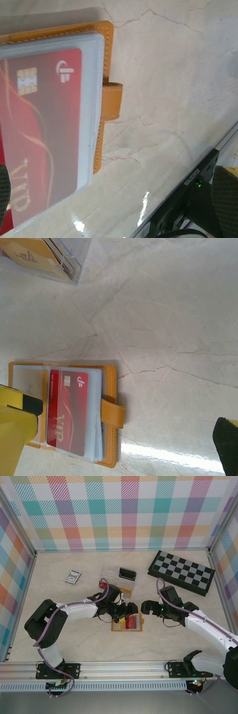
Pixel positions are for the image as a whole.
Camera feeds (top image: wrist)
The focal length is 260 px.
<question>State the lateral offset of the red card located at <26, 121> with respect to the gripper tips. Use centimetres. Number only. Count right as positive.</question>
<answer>-3.6</answer>
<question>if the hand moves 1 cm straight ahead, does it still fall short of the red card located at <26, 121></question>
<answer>Yes</answer>
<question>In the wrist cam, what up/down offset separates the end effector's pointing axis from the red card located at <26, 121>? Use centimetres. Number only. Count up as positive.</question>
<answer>0.8</answer>
